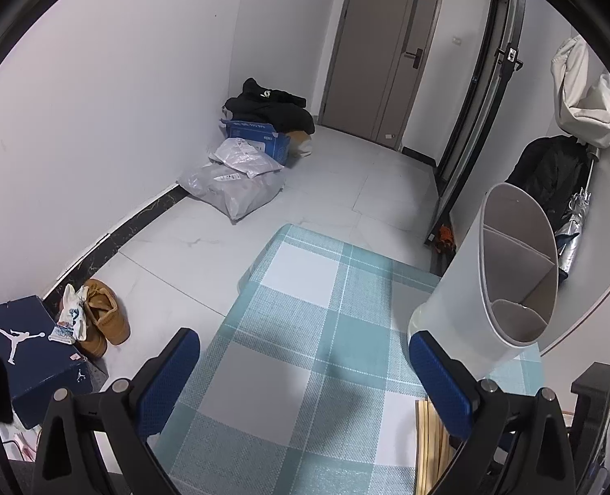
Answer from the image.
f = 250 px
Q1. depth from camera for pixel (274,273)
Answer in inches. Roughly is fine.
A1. 11 in

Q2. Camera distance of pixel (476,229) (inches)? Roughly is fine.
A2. 6 in

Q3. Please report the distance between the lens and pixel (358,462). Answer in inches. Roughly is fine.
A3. 5 in

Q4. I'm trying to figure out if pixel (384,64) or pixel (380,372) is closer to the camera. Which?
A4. pixel (380,372)

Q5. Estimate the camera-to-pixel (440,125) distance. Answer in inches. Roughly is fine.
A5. 76 in

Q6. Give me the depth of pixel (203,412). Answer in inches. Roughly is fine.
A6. 6 in

